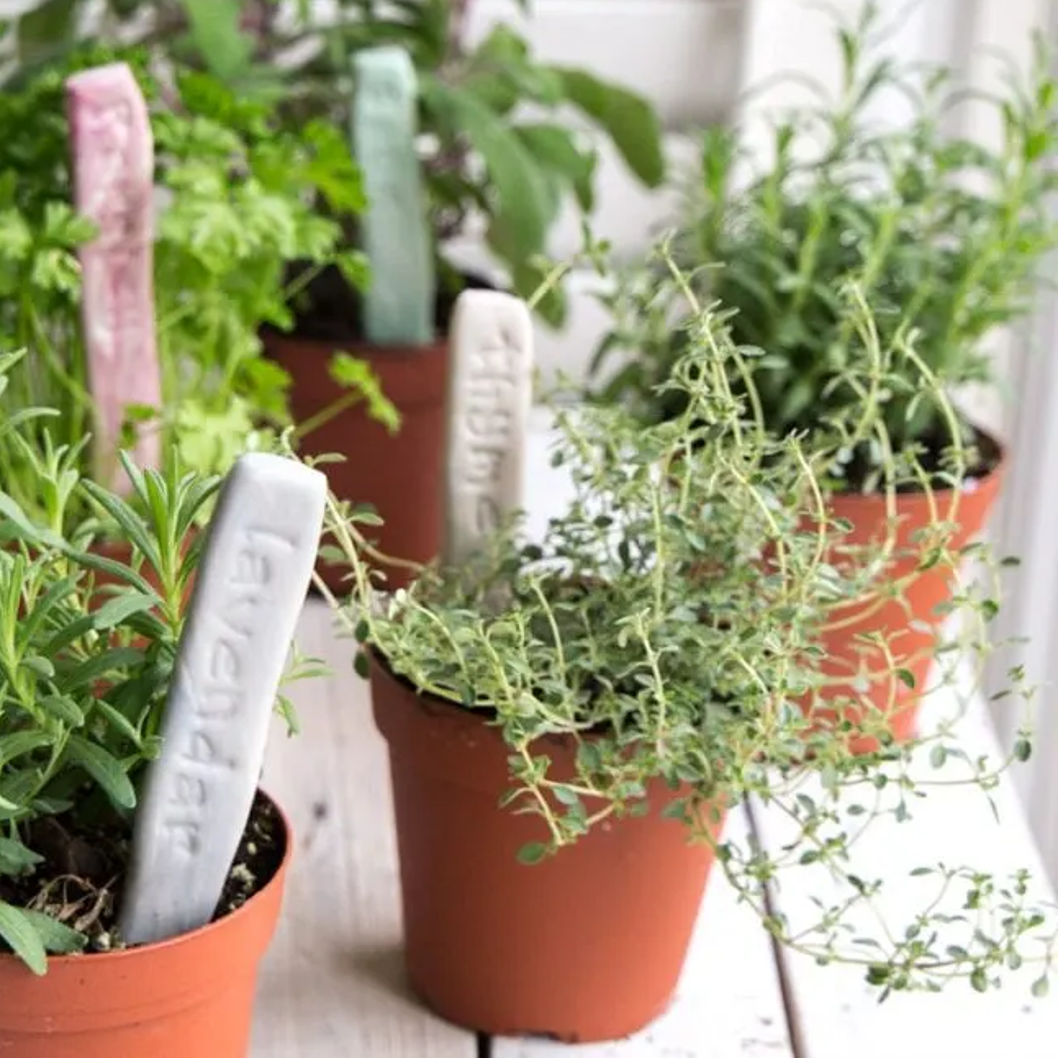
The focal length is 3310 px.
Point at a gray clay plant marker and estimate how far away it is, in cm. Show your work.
Location: (221, 695)
Edges: (158, 939), (285, 459)
Apparent span = √((285 − 158)² + (939 − 459)²) = 497 px
Real span ≈ 12.1 cm
Depth = focal length × real span / apparent span = 3310 × 12.1 / 497 = 80.6 cm
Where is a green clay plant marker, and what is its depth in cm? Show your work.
Location: (395, 202)
Edges: (384, 48), (405, 346)
Apparent span = √((405 − 384)² + (346 − 48)²) = 299 px
Real span ≈ 10.2 cm
Depth = focal length × real span / apparent span = 3310 × 10.2 / 299 = 112.9 cm
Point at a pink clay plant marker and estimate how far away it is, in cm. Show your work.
Location: (118, 259)
Edges: (107, 67), (125, 490)
Apparent span = √((125 − 107)² + (490 − 67)²) = 423 px
Real span ≈ 13.1 cm
Depth = focal length × real span / apparent span = 3310 × 13.1 / 423 = 102.5 cm
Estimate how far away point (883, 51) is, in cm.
130.6
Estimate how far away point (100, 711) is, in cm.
82.6
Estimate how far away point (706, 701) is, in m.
0.868
